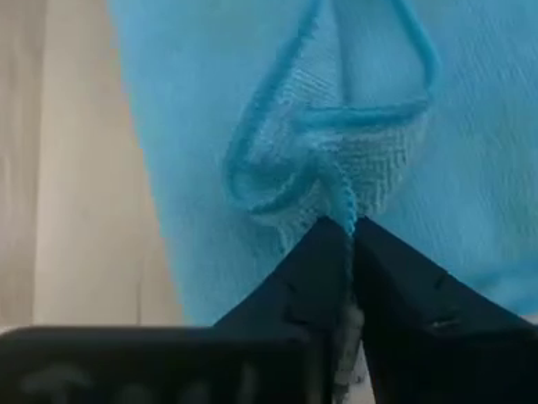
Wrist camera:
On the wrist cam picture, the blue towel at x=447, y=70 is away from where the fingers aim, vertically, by 2.8 cm up.
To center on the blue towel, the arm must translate right.
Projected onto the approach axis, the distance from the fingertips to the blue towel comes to 6.5 cm.
